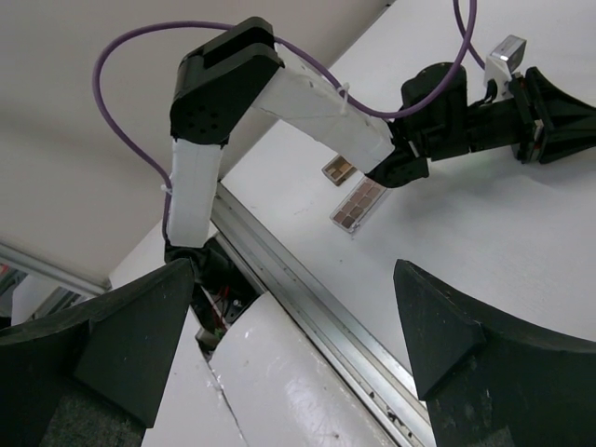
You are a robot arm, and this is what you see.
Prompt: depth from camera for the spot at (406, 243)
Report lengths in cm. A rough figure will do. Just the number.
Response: 51

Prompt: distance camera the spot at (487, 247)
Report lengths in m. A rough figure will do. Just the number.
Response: 0.45

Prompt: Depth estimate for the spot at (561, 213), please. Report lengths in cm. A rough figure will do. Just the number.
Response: 43

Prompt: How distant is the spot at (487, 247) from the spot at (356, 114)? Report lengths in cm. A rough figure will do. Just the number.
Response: 23

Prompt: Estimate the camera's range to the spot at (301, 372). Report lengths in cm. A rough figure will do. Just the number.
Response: 48

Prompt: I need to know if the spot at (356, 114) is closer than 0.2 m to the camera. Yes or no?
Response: No

